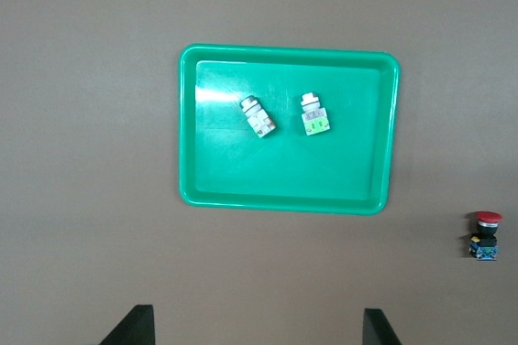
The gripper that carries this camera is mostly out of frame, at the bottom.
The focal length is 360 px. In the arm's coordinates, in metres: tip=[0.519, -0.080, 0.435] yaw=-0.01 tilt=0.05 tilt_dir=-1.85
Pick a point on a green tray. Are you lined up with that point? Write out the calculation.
Green tray: at (288, 196)
Going straight down, the gripper lands at: (279, 195)
Error right in the image ≈ 0.015 m
Error up in the image ≈ -0.002 m
Image right, in the arm's axes = (cos(yaw), sin(yaw)) = (cos(-0.01), sin(-0.01)) = (1.000, -0.010)
Image up, in the arm's axes = (-sin(yaw), cos(yaw)) = (0.010, 1.000)
Move = error right × image right + error up × image up = 0.015 × (1.000, -0.010) + (-0.002) × (0.010, 1.000) = (0.015, -0.002) m
Target = tip + move = (0.519, -0.080) + (0.015, -0.002) = (0.534, -0.082) m
Length of the move = √(0.015² + (-0.002)²) = 0.015 m
Lined up (within 0.02 m)? 0.015 < 0.02, so yes
